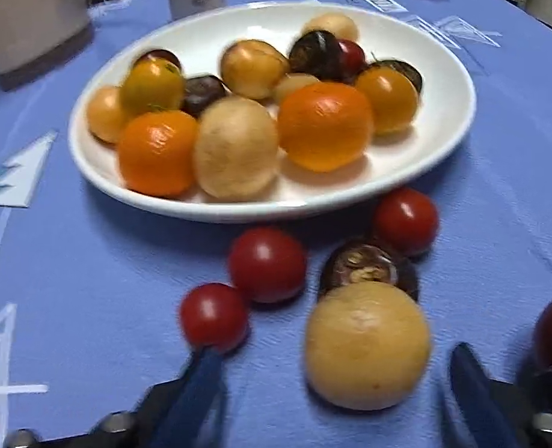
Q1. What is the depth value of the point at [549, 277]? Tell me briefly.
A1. The point at [549, 277] lies at roughly 14.0 cm from the camera.

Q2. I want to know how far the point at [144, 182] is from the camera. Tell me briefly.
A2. The z-distance from the camera to the point at [144, 182] is 16.3 cm.

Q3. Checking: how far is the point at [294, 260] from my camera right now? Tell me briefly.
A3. Measured from the camera, the point at [294, 260] is 13.8 cm away.

